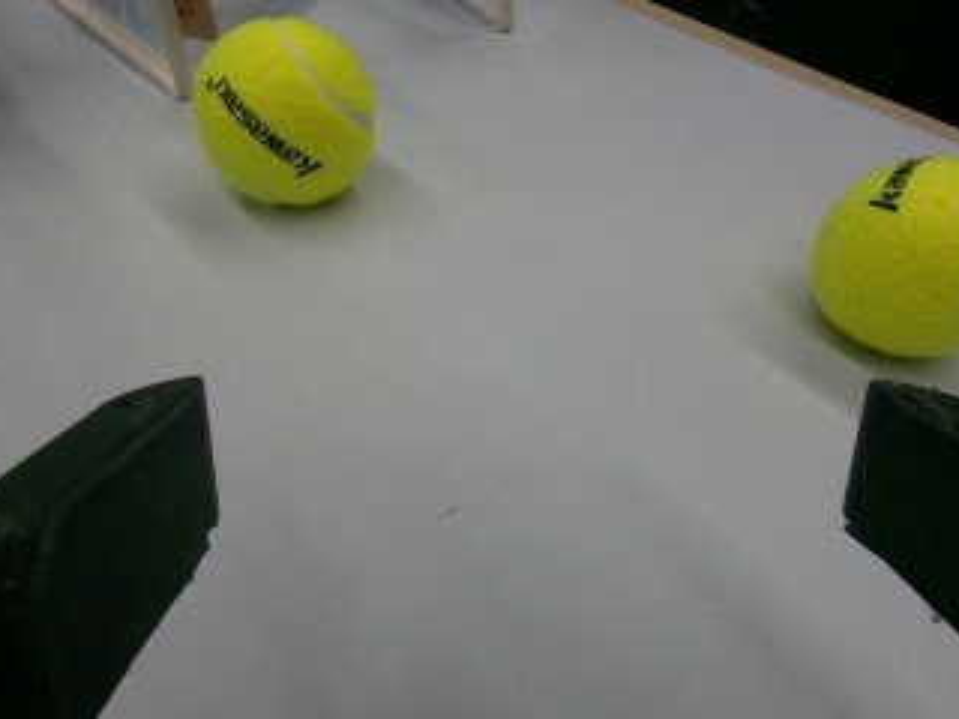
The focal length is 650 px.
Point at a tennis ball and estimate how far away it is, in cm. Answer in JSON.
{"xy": [930, 268], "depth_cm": 19.2}
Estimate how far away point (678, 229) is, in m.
0.28
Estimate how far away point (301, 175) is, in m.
0.23
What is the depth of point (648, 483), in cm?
18.7
